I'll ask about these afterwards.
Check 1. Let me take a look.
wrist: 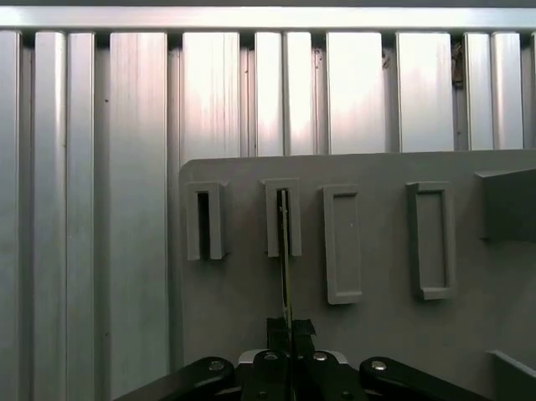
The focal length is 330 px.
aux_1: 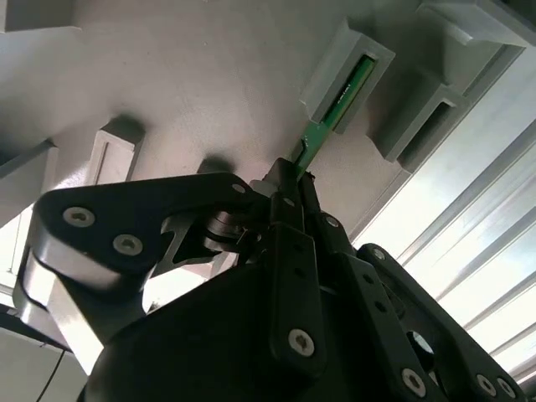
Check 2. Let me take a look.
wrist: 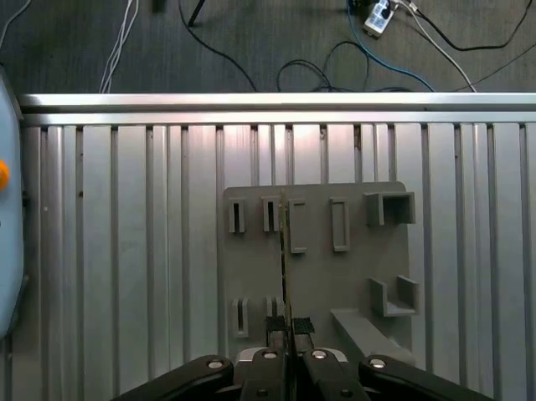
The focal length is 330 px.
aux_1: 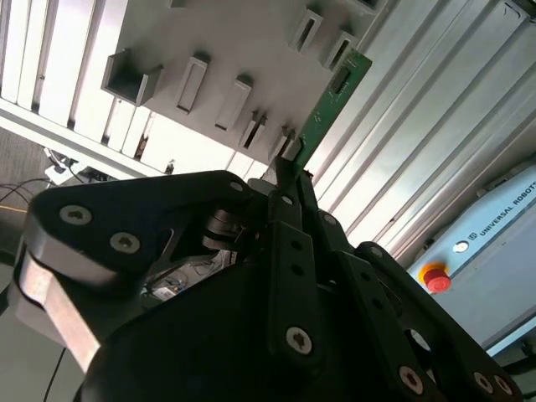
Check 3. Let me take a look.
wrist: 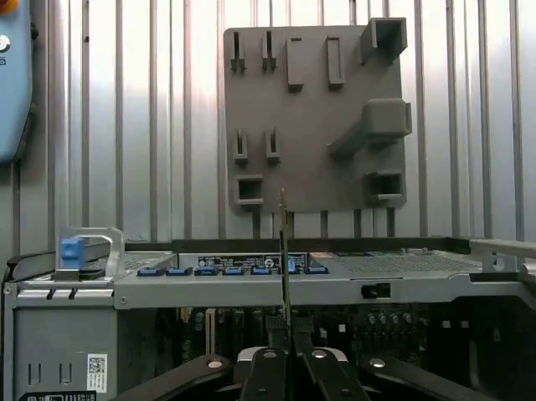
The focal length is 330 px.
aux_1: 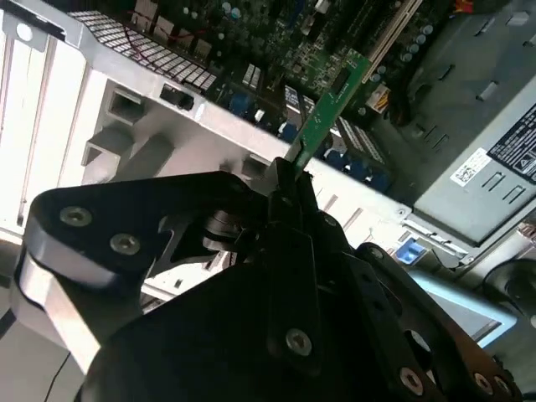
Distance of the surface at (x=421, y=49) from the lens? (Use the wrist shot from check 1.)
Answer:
It's 18.5 cm away.
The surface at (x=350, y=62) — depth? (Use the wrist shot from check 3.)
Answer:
Roughly 38.7 cm.
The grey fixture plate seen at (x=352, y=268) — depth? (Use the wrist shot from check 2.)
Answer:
Its depth is about 37.0 cm.
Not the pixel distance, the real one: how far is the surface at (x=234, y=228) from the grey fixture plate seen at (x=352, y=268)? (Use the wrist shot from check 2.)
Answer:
14.0 cm
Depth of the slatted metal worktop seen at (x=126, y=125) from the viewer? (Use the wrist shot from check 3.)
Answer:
38.6 cm or so.
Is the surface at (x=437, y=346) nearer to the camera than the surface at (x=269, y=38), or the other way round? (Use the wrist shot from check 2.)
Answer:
That's the surface at (x=437, y=346).
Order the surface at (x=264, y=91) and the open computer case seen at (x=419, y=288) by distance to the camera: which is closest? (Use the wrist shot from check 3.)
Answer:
The closer one is the open computer case seen at (x=419, y=288).
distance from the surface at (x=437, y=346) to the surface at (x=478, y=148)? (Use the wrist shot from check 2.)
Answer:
23.6 cm
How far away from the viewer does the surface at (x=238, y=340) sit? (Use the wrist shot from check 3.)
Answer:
Close to 36.5 cm.
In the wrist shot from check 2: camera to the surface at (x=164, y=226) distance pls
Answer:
It's 37.5 cm away.
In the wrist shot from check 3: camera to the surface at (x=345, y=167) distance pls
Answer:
38.5 cm or so.
